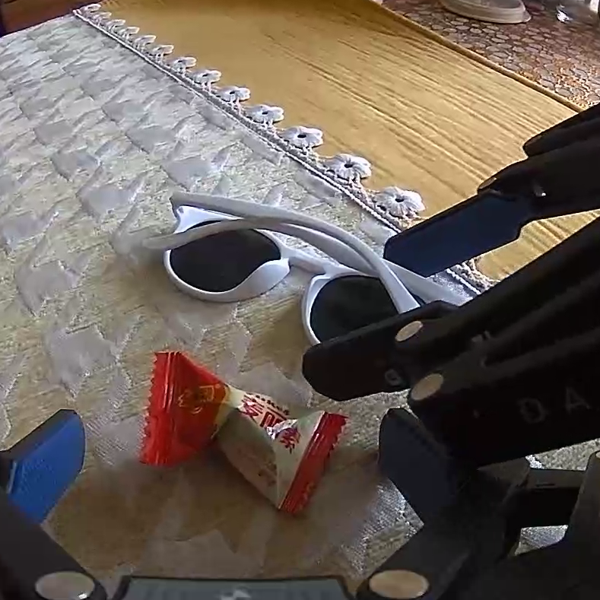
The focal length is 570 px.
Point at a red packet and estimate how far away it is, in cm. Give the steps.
Position in the image: (274, 449)
Endpoints: (149, 402), (322, 470)
Size in pixels = sqrt((322 - 149)^2 + (470 - 402)^2) = 186 px
True size: about 5.1 cm
Distance = focal length * true size / size in pixels = 570 * 5.1 / 186 = 15.6 cm
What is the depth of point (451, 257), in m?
0.177
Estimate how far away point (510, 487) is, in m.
0.082
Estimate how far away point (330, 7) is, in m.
0.427
